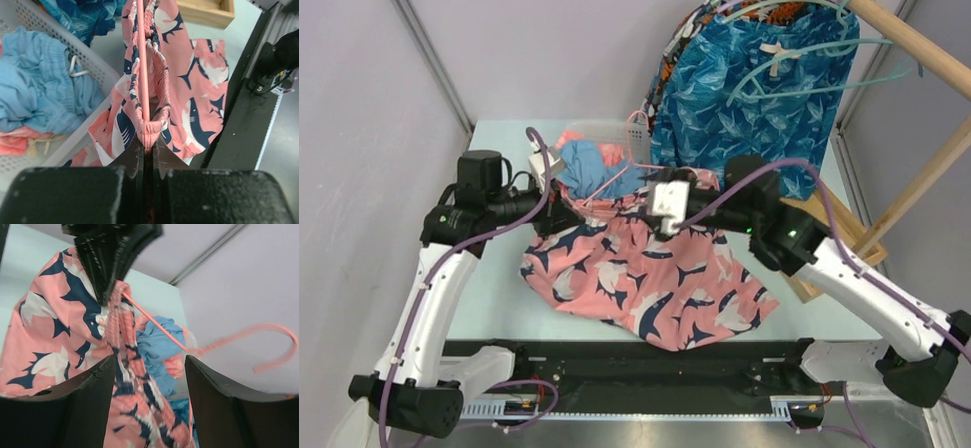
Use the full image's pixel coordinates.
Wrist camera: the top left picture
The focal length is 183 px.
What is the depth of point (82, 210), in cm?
3.0
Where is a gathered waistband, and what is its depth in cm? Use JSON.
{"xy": [148, 133], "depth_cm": 10.8}
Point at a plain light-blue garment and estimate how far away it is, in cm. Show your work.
Position in the image: (42, 83)
Edges: (52, 37), (52, 132)
Size in pixels = 132 - 37 = 95 px
Actual size ≈ 18.6 cm
Depth = focal length × actual size / size in pixels = 183 × 18.6 / 95 = 35.8 cm
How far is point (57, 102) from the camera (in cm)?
34.3
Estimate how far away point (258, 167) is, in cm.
47.8
